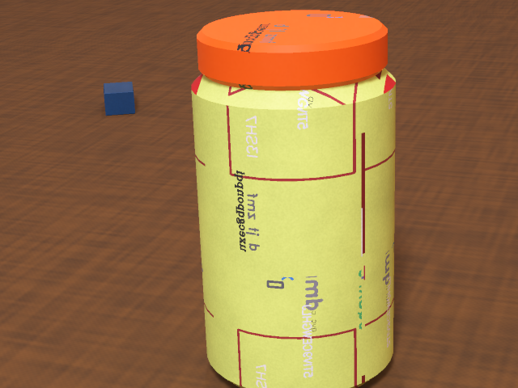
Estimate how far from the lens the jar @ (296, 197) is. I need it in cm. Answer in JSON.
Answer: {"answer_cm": 34.9}
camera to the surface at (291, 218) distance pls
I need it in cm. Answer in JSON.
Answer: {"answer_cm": 35.2}
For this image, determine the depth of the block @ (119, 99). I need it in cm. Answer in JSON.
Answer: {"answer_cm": 75.5}
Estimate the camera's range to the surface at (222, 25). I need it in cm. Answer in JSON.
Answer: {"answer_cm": 37.2}
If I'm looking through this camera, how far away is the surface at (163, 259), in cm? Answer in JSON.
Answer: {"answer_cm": 51.0}
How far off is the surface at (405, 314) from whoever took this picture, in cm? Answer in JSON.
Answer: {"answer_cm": 44.6}
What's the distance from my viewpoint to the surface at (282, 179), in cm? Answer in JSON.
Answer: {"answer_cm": 34.7}
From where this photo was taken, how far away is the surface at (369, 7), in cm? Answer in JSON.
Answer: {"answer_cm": 113.0}
